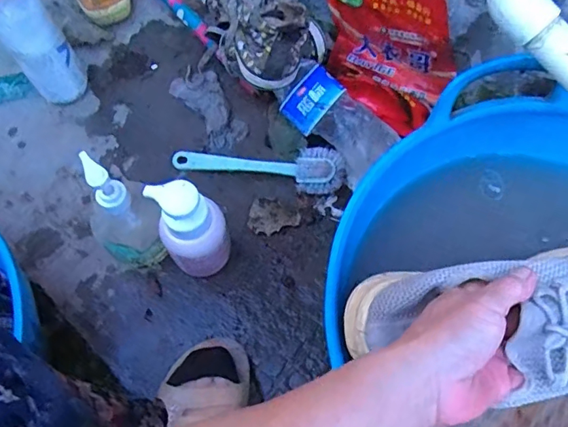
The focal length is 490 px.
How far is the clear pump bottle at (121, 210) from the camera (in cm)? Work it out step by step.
Edges: (80, 152), (163, 259)
Physical span across the view ≈ 14.1 cm
Span in pixels = √((163 - 80)² + (259 - 152)²) = 135 px
Depth = focal length · physical span / span in pixels = 490 · 14.1 / 135 = 51.2 cm
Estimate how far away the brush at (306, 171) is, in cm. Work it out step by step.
Edges: (176, 168), (345, 168)
Physical span across the view ≈ 21.3 cm
Span in pixels = 345 - 176 = 169 px
Depth = focal length · physical span / span in pixels = 490 · 21.3 / 169 = 61.8 cm
